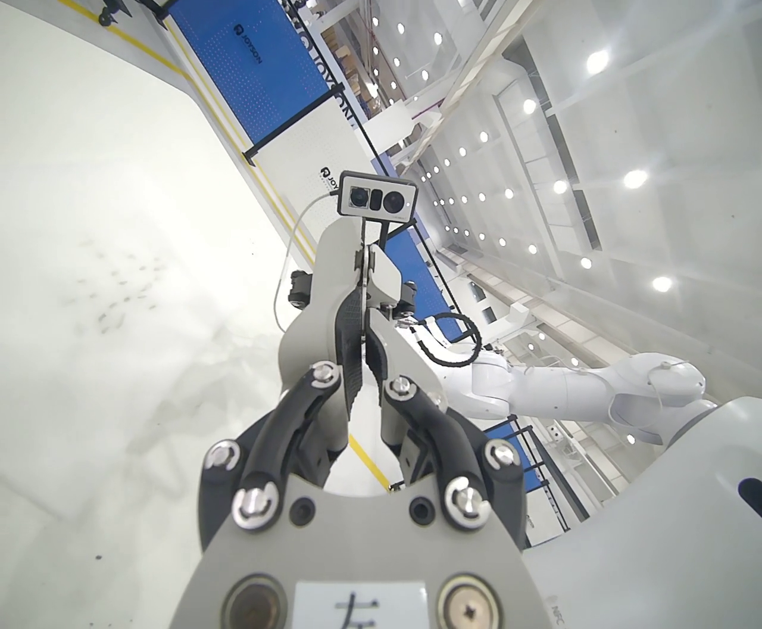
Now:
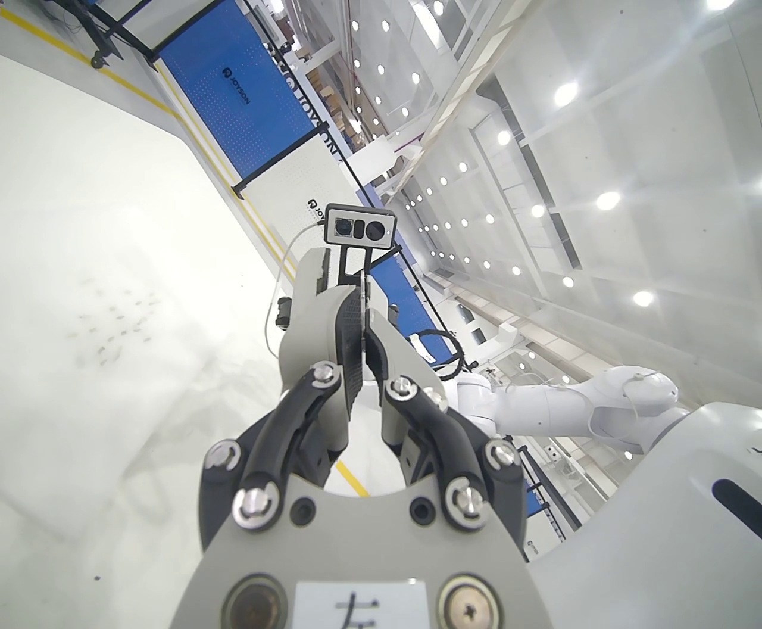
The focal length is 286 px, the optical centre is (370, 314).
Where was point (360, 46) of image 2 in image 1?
[379, 3]
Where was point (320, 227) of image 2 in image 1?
[333, 198]
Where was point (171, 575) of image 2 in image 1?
[178, 553]
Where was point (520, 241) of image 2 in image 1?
[539, 218]
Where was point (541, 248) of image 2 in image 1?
[560, 227]
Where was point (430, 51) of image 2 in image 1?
[454, 9]
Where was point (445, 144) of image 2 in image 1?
[466, 111]
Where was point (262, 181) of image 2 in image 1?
[274, 147]
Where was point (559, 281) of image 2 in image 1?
[576, 262]
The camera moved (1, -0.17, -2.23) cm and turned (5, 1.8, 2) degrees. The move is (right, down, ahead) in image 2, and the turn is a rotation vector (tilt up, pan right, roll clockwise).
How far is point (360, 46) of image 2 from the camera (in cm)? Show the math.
Match in image 1: (379, 3)
Lens distortion: too large to triangulate
Depth ≈ 583.6 cm
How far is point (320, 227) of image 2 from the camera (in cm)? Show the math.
Match in image 1: (333, 198)
Lens distortion: small
Corrected for the turn = (333, 198) rotated by (-5, -1.8, -2) degrees = (322, 227)
Disparity in x = 322 − 320 = 2 px, too small to triangulate
Depth ≈ 293.4 cm
